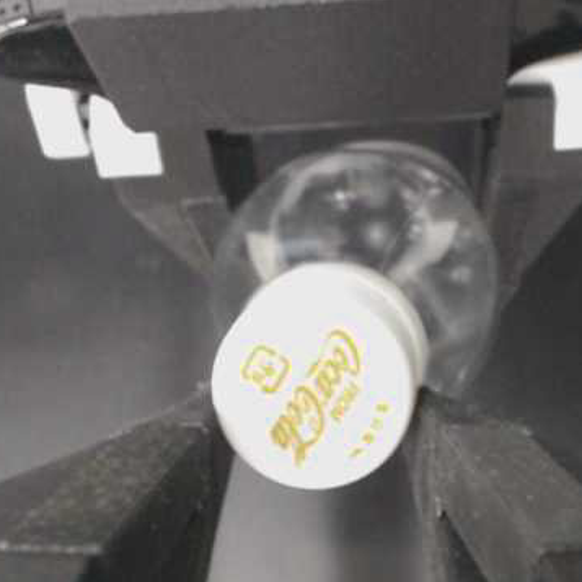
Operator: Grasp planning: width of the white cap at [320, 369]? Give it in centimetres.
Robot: 2.8 centimetres
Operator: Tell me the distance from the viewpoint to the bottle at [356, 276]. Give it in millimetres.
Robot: 154 millimetres
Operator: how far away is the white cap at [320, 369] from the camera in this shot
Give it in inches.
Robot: 5.9 inches
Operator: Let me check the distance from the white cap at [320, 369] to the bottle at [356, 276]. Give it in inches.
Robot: 0.6 inches
